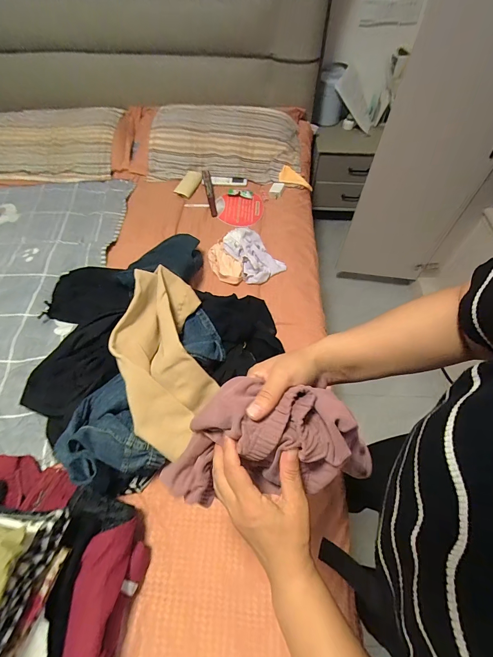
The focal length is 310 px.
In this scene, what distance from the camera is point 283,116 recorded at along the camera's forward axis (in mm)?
1497

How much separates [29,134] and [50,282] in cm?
99.3

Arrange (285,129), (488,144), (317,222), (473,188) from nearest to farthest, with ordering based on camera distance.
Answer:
(488,144) → (473,188) → (285,129) → (317,222)

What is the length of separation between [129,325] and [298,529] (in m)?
0.611

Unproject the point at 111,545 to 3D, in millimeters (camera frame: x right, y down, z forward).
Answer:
(-255, 410, 590)

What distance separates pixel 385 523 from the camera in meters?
0.336

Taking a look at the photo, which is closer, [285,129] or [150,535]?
[150,535]

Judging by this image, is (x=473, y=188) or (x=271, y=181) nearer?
(x=473, y=188)

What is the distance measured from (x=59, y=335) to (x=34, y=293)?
0.692 feet

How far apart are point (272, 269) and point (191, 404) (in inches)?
22.24

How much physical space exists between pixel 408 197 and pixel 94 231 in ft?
4.107

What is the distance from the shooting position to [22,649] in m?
0.465

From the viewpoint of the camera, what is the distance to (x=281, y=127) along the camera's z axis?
1.478m

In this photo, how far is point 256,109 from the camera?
58.38 inches

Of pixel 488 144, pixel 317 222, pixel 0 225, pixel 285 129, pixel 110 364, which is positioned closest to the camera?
pixel 110 364

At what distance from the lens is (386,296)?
1.777m

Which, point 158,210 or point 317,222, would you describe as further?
point 317,222

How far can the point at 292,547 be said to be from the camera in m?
0.298

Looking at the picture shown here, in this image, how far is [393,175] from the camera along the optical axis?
115.8 cm

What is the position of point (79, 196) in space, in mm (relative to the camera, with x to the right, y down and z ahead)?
(-765, -606, 1432)

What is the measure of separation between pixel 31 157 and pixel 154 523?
1.682 metres

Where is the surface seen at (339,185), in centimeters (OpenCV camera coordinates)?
(53.9, -83.3, 181.8)

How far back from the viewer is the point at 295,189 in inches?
53.68
